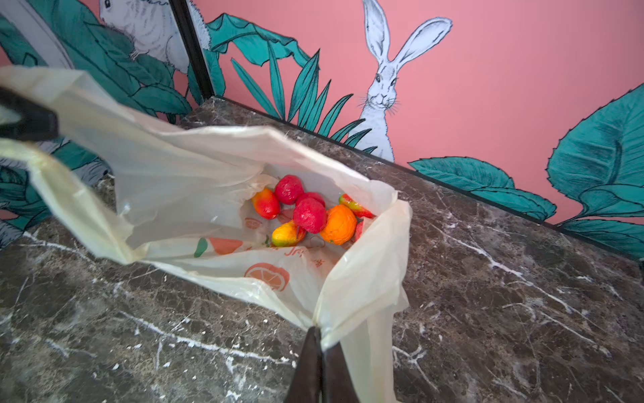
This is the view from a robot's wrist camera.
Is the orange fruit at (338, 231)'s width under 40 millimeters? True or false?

false

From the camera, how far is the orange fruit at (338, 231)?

393 millimeters.

